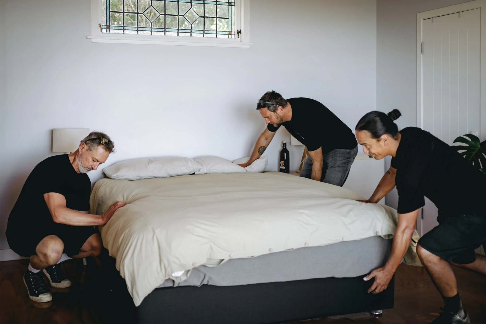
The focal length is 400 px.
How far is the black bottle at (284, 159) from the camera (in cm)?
403.5
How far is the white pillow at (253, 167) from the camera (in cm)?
367.6
